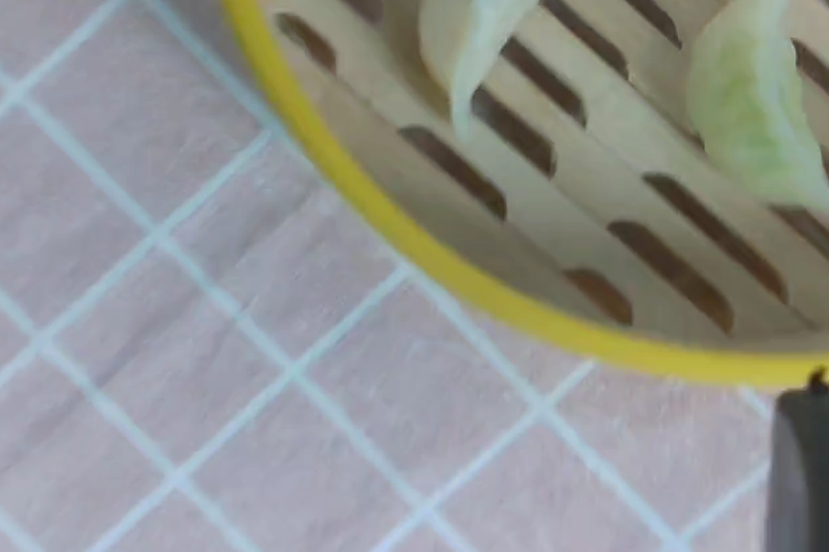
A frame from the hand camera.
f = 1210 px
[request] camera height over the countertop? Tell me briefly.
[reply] It's 296 millimetres up.
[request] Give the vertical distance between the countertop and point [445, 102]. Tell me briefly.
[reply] It's 30 millimetres up.
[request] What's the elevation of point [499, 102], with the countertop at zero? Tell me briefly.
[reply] Its height is 28 millimetres.
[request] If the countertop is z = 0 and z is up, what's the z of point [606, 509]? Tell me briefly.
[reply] Its height is 0 millimetres.
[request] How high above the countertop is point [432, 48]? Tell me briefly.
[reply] Its height is 38 millimetres.
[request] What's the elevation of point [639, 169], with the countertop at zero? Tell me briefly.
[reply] Its height is 28 millimetres.
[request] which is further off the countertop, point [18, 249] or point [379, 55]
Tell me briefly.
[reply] It's point [379, 55].
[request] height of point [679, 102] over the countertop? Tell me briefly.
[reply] Its height is 28 millimetres.
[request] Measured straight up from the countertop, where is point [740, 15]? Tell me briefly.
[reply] Its height is 31 millimetres.
